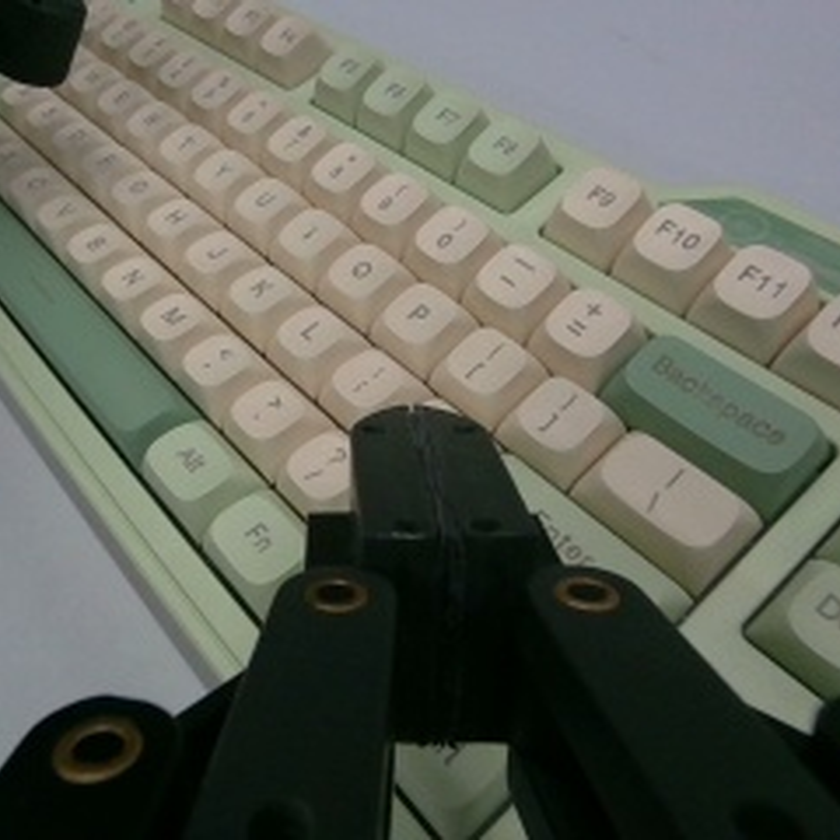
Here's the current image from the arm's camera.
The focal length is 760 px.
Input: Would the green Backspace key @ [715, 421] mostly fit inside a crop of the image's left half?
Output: no
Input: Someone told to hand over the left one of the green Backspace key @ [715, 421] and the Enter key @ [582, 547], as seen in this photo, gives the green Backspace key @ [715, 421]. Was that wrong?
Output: yes
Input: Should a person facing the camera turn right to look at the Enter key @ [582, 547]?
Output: no
